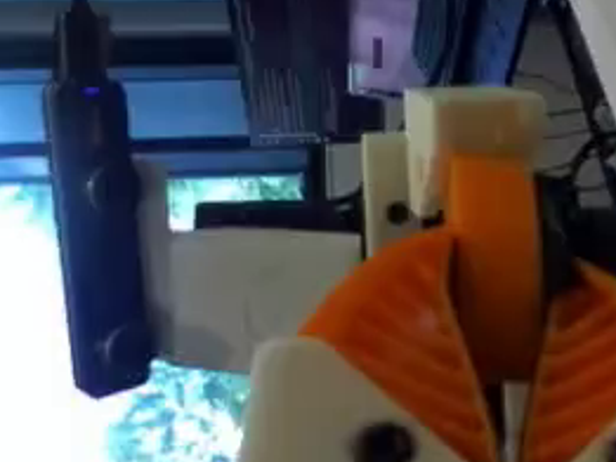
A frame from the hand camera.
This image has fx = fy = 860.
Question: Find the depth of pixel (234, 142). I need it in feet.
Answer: I'd estimate 11.9ft.

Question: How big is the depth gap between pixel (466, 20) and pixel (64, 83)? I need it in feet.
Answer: The gap is 2.7ft.

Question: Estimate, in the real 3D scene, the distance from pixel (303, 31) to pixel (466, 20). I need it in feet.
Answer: 3.2ft or so.

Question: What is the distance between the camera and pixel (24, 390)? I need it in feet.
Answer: Close to 11.4ft.

